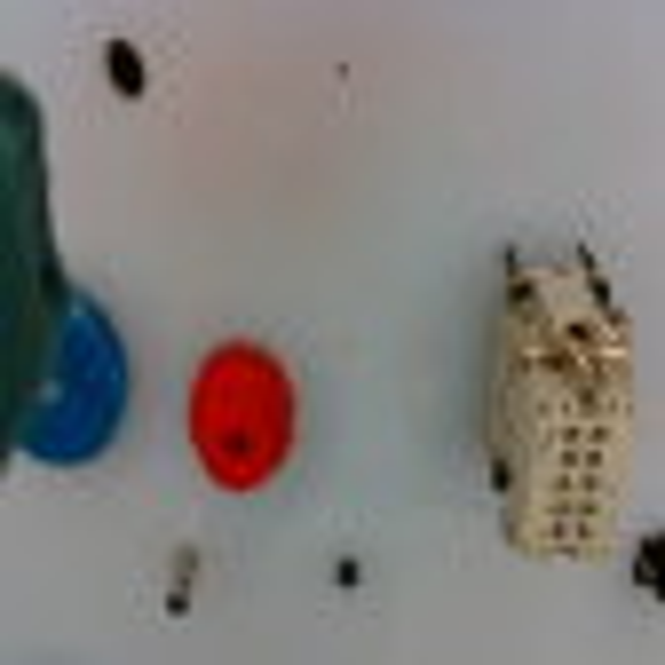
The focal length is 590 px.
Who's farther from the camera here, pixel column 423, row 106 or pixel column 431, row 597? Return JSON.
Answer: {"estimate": "pixel column 431, row 597"}
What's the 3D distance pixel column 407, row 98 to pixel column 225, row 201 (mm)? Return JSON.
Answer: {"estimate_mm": 119}
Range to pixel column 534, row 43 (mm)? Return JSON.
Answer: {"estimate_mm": 296}
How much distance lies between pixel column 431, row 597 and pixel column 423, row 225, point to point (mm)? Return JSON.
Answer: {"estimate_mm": 261}
